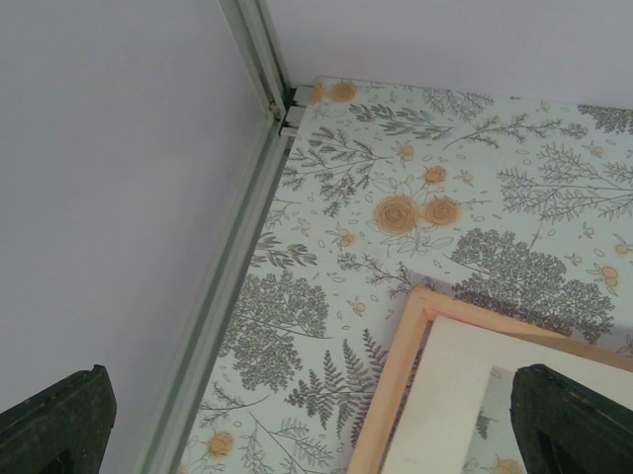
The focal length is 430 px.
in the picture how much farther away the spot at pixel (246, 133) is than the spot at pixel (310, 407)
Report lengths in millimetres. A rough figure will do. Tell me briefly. Close to 115 mm.
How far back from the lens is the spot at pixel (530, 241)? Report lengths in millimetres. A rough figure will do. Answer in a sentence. I'd estimate 374 mm.
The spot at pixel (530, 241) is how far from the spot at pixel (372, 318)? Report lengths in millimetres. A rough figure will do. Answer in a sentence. That's roughly 152 mm.
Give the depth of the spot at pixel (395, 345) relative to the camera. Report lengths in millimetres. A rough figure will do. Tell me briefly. Maybe 337 mm.
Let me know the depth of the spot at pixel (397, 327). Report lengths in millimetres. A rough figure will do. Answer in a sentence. It's 343 mm away.
